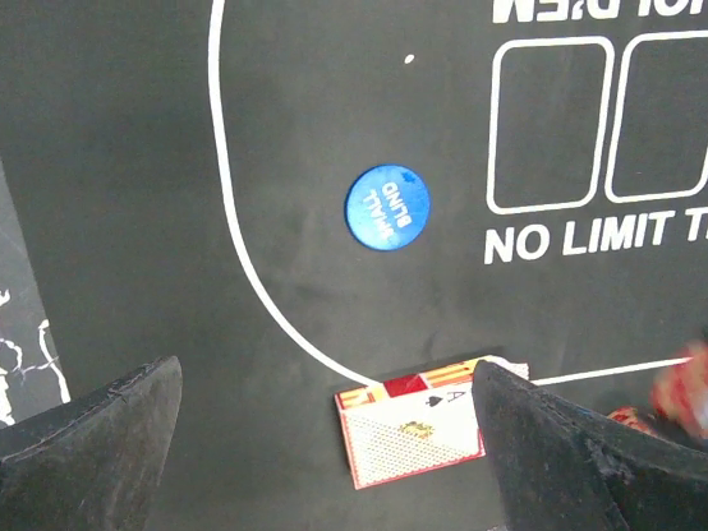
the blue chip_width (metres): 0.049
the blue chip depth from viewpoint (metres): 0.285
